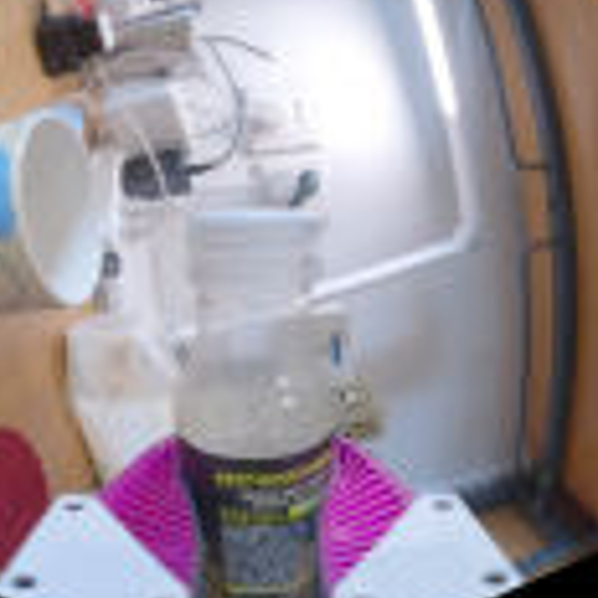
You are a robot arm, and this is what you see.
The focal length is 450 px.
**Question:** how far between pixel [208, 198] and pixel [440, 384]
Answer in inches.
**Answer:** 15.6

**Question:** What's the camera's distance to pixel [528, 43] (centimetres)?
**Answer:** 40.5

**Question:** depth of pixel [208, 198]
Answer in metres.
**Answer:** 0.523

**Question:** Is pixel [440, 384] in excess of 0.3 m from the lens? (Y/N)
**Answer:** Y

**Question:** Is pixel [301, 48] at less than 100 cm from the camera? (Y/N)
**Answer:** Y

